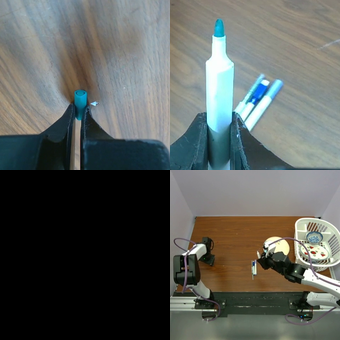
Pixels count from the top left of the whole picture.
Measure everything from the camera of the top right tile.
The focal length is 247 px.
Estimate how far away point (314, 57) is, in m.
0.370
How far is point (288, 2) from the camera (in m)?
0.406
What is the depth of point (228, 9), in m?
0.423
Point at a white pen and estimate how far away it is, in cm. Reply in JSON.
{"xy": [219, 86], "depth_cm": 10.5}
